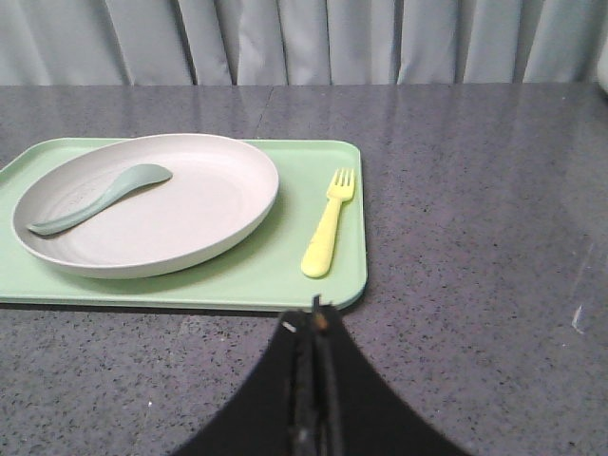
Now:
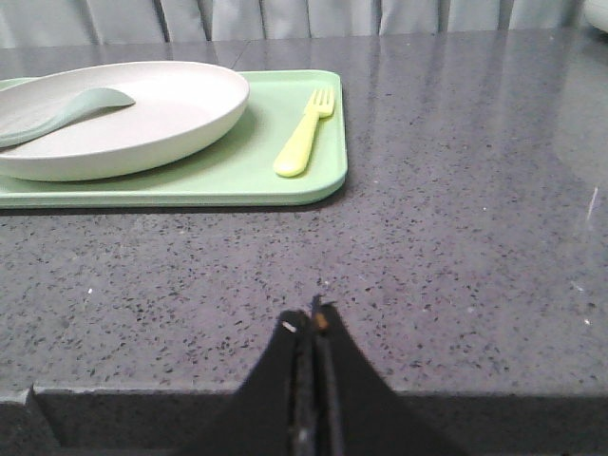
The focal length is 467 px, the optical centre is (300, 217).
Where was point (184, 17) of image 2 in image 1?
[212, 63]
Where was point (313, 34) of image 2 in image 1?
[333, 81]
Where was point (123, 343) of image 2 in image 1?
out of view
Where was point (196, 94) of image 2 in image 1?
[227, 166]
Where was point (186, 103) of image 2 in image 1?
[218, 175]
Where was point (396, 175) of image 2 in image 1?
[410, 278]
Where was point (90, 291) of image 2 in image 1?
[150, 404]
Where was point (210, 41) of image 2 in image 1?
[236, 85]
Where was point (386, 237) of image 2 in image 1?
[400, 354]
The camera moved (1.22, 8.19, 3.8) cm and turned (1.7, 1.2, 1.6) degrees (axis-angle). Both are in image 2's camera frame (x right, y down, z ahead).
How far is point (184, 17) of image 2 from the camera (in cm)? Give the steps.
Same point in image 1: (212, 63)
Lens distortion: small
With the camera's turn undone = (212, 63) rotated by (-1.7, -1.2, -1.6) degrees = (199, 80)
Shift in y = 80 - 17 = 63 px
Pixels from centre = 80 - 217 = -137 px
Depth = (focal length * move down - pixels from centre * move ahead) / shift = (467 * 8.19 - (-137) * 3.8) / 63 = (3824.73 - (-520.6)) / 63 = 4345.33 / 63 = 69.0 cm
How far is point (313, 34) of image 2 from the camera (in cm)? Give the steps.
Same point in image 1: (333, 81)
Lens distortion: small
With the camera's turn undone = (333, 81) rotated by (-1.7, -1.2, -1.6) degrees = (319, 95)
Shift in y = 95 - 34 = 61 px
Pixels from centre = 95 - 217 = -122 px
Depth = (focal length * move down - pixels from centre * move ahead) / shift = (467 * 8.19 - (-122) * 3.8) / 61 = (3824.73 - (-463.6)) / 61 = 4288.33 / 61 = 70.3 cm
